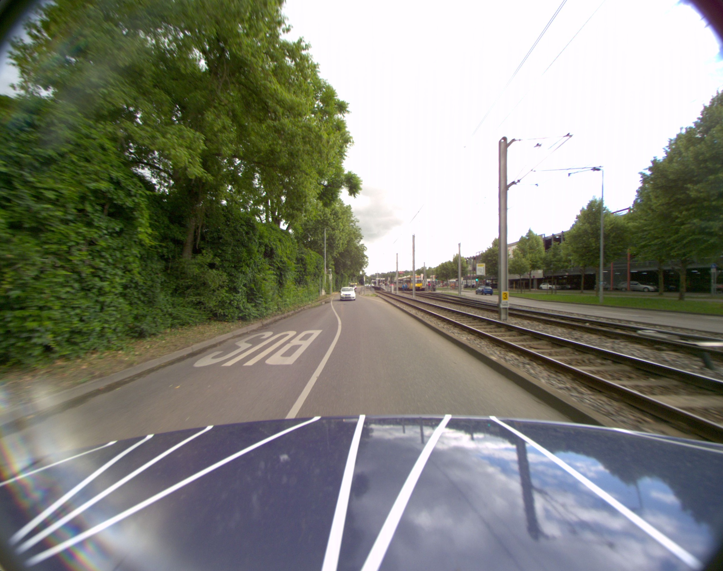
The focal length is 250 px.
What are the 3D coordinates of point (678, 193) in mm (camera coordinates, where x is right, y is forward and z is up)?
(19963, 16075, 6023)

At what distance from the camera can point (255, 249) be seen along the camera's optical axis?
1071 centimetres

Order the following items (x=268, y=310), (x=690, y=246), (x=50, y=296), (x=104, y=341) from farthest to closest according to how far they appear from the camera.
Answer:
(x=690, y=246)
(x=268, y=310)
(x=104, y=341)
(x=50, y=296)

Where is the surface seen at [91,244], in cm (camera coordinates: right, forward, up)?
(-501, 469, 82)

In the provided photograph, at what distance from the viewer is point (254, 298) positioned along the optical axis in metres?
10.9

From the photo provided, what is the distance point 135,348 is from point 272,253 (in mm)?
7409

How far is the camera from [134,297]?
6.91 m

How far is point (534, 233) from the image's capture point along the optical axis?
43.2 metres

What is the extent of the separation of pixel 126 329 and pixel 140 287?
131 centimetres

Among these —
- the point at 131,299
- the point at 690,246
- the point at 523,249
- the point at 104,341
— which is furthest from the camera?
the point at 523,249

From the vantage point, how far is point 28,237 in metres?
4.03

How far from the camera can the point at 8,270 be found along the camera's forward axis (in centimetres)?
377

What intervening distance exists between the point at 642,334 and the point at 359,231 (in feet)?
197

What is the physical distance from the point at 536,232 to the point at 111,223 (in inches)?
2069

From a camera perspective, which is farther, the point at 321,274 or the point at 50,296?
the point at 321,274

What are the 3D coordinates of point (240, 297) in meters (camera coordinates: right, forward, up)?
(-4.77, 9.85, -0.37)

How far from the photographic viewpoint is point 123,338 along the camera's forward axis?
20.5 feet

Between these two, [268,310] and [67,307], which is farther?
[268,310]

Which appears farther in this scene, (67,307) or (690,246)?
(690,246)

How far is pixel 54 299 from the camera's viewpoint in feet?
13.7

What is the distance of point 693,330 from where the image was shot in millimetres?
8772

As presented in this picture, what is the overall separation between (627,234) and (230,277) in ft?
110

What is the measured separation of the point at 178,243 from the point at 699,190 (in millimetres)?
26217
